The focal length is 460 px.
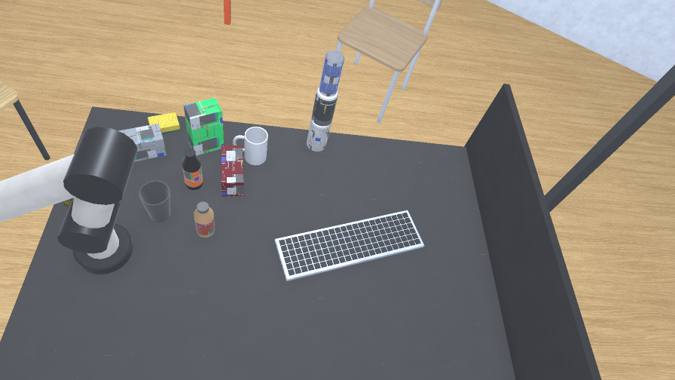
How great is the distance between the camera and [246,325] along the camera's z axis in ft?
3.92

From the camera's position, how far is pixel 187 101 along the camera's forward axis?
2802 millimetres

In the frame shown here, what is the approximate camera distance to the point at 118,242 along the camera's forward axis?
1220 millimetres

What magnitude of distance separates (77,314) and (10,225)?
1.40m

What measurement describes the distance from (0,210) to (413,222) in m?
1.06

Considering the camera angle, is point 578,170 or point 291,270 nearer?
point 291,270

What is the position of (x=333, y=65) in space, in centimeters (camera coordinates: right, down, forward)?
(-1.1, -33.8, 126.1)

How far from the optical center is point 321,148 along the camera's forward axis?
154.4 cm

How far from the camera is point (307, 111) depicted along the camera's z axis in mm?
2929

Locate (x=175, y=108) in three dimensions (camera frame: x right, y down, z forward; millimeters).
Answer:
(-968, -487, 2757)

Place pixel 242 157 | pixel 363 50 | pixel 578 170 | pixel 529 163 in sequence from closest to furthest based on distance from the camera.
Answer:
pixel 529 163 → pixel 242 157 → pixel 578 170 → pixel 363 50

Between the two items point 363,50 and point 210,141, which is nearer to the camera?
point 210,141

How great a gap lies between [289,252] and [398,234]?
0.34 m

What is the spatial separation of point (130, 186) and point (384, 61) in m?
1.69

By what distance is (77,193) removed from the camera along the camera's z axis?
0.91 metres

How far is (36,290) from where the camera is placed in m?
1.15

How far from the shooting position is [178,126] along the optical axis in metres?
1.48

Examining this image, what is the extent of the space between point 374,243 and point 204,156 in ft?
1.96

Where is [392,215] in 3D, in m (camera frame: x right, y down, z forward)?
(0.173, 0.079, 1.448)

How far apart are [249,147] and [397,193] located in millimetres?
496

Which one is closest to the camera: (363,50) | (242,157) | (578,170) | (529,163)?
(529,163)

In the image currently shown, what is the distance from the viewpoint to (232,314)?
3.953 ft
